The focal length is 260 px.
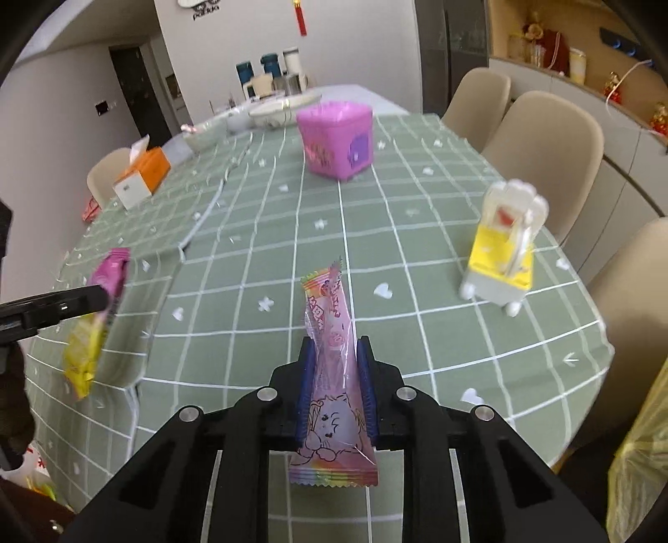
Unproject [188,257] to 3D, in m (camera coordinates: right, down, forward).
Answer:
(-0.174, -0.028, 0.272)

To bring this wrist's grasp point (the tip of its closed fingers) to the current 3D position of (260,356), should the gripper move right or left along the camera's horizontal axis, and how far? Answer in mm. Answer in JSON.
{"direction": "left", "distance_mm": 58}

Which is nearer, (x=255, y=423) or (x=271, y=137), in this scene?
(x=255, y=423)

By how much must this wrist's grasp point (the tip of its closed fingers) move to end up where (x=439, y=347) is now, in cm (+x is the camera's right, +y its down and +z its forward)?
(7.3, 1.1, 3.9)

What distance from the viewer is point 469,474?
52mm

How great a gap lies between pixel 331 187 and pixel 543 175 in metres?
0.705

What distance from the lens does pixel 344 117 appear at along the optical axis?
252 mm

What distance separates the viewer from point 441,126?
425 mm

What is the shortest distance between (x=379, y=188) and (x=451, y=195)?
89 mm

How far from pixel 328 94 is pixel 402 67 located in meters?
1.228

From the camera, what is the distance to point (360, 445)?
0.083 metres

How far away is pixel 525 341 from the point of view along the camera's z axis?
0.508ft

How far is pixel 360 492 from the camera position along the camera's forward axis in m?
0.116

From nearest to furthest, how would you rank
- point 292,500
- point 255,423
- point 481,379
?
point 255,423 < point 292,500 < point 481,379

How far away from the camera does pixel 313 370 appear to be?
3.89 inches

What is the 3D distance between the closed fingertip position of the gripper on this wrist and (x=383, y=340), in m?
0.060

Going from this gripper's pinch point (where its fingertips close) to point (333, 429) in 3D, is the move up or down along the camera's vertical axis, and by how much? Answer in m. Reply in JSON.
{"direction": "down", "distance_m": 0.021}

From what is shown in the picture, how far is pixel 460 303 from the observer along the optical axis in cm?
18.7

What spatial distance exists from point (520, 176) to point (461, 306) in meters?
0.774

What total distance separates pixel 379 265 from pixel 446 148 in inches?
11.08

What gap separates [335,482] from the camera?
75 millimetres

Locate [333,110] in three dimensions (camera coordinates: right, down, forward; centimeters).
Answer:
(-0.1, -20.2, 26.0)

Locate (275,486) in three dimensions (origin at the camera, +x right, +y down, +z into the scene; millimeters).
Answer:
(-38, 132, 123)

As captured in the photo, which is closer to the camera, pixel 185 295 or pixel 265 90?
pixel 185 295

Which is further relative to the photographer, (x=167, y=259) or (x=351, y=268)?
(x=167, y=259)

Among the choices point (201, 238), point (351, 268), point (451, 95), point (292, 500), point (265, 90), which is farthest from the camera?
point (451, 95)

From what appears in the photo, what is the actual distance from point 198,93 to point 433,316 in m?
2.140
